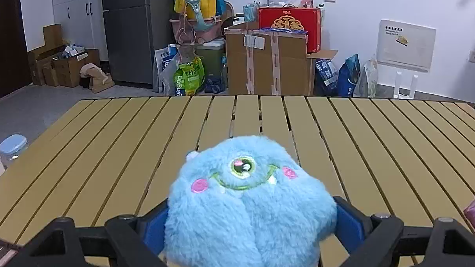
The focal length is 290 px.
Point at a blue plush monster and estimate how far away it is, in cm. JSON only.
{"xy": [249, 217], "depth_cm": 12.2}
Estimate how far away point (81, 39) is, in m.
2.667
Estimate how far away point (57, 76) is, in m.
2.491
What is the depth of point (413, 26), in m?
1.841
